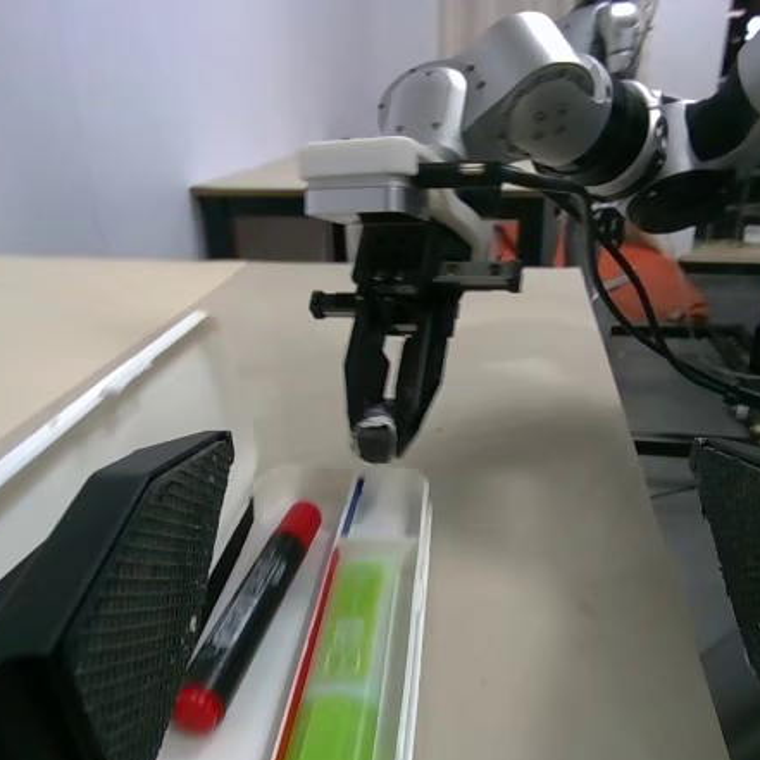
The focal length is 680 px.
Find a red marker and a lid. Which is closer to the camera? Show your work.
Red marker: pixel (249, 602), depth ≈ 26.4 cm
Lid: pixel (57, 433), depth ≈ 18.3 cm
Depths: 18.3 < 26.4
Answer: lid
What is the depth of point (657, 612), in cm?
28.3
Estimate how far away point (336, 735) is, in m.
0.216
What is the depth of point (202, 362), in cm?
27.6
